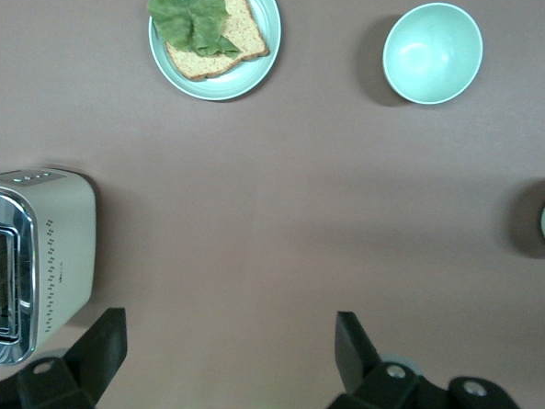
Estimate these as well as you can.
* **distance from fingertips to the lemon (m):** No lemon visible
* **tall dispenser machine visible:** Nope
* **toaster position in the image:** (20,255)
